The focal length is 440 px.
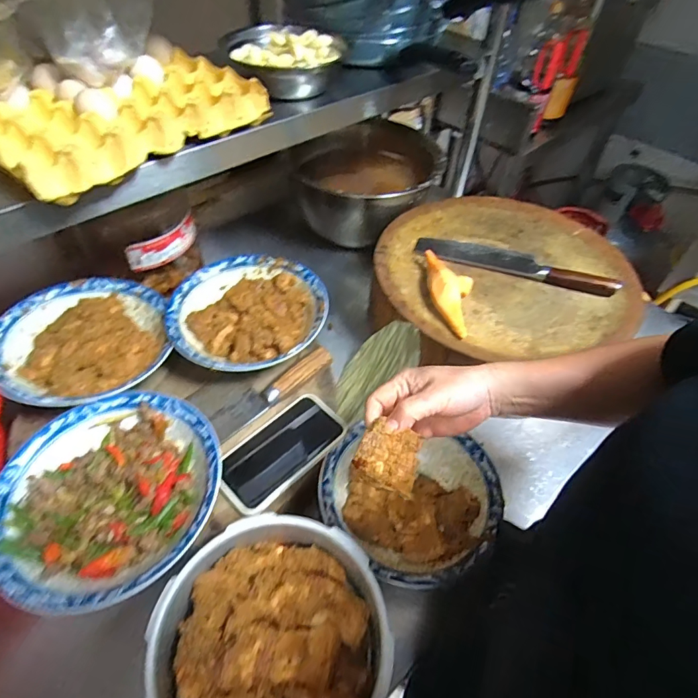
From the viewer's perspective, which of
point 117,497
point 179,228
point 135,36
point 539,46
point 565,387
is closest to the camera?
point 565,387

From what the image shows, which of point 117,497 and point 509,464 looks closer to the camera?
point 117,497

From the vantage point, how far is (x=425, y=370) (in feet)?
1.378

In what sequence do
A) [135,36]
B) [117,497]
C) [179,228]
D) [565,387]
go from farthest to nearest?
[179,228] → [135,36] → [117,497] → [565,387]

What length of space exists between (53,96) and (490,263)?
2.029 feet

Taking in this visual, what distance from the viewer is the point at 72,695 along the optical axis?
443mm

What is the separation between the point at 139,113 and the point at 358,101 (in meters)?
0.314

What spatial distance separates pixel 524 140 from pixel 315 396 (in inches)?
38.66

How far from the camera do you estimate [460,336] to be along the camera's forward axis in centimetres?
60.5

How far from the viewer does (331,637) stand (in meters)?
0.380

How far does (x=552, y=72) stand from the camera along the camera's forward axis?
3.672 feet

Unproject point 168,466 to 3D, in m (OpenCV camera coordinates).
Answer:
(-0.198, 0.128, 0.483)

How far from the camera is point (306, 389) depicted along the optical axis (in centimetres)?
58.6

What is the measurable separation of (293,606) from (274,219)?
32.20 inches

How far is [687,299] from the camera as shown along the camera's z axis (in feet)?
3.904

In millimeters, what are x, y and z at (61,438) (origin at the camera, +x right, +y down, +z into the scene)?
(-305, 95, 468)

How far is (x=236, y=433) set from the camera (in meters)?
0.538

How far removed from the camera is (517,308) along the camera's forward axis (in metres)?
0.653

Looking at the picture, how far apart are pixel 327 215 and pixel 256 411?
45.4 cm

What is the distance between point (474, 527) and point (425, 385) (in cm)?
21.9

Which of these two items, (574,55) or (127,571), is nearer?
(127,571)

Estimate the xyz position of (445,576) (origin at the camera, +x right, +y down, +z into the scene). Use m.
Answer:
(0.101, 0.238, 0.461)

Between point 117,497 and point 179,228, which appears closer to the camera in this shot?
point 117,497
